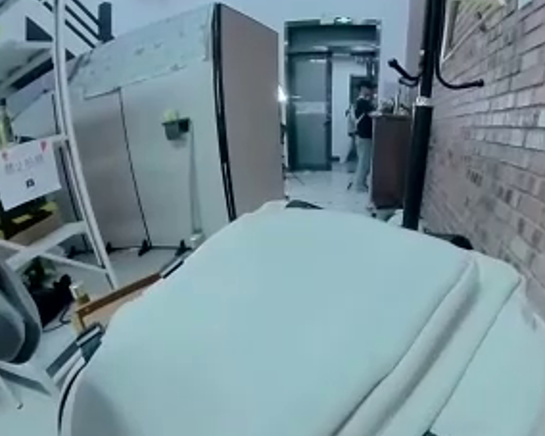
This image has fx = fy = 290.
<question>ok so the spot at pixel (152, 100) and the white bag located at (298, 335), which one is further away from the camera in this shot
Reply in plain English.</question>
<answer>Comparing the spot at pixel (152, 100) with the white bag located at (298, 335), the object at greater depth is the spot at pixel (152, 100).</answer>
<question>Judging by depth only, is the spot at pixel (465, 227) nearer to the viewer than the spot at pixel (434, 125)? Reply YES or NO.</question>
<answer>YES</answer>
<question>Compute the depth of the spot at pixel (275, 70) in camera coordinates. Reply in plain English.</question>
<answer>From the viewpoint of this photo, the spot at pixel (275, 70) is 2.80 metres away.</answer>
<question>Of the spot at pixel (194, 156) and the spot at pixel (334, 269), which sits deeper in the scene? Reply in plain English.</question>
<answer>Seen from the camera, of the spot at pixel (194, 156) and the spot at pixel (334, 269) the further one is the spot at pixel (194, 156).</answer>
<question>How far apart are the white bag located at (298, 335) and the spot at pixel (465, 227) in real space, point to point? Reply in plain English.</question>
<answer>The distance from the white bag located at (298, 335) to the spot at pixel (465, 227) is 1.28 metres.</answer>
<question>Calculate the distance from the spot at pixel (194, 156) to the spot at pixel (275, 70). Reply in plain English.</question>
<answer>A string stretched from the spot at pixel (194, 156) to the spot at pixel (275, 70) would measure 1.17 metres.</answer>
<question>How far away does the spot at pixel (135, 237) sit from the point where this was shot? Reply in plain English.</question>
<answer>The z-distance from the camera to the spot at pixel (135, 237) is 2.79 metres.</answer>
